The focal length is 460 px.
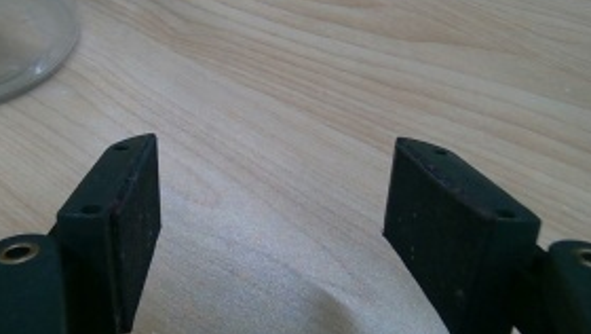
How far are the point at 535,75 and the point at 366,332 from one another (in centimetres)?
13.5

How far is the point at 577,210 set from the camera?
156 mm

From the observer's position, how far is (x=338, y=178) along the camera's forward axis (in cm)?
14.6

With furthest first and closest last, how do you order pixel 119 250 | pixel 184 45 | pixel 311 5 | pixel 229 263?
pixel 311 5
pixel 184 45
pixel 229 263
pixel 119 250

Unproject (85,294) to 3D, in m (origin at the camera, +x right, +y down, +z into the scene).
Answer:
(-0.032, 0.019, 0.066)

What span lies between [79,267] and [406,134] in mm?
123

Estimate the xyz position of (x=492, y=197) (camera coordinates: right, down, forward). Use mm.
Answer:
(31, 5, 79)

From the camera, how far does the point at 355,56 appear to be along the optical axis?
186mm

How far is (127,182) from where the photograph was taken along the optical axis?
75 mm

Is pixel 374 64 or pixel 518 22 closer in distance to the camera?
pixel 374 64

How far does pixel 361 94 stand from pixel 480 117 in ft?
0.141

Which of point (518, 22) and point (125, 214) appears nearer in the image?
point (125, 214)

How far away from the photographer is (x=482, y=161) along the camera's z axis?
0.162 metres

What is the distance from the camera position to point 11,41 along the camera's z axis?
15.4 centimetres

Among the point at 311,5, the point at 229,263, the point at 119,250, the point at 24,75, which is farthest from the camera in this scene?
the point at 311,5

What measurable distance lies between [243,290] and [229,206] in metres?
0.026

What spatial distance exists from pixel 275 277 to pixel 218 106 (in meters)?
0.064

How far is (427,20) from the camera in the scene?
0.685 ft

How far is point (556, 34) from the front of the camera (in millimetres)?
217

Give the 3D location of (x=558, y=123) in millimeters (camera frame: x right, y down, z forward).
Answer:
(95, -16, 180)

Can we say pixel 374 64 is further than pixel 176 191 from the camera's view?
Yes

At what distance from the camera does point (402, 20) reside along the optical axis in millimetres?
206
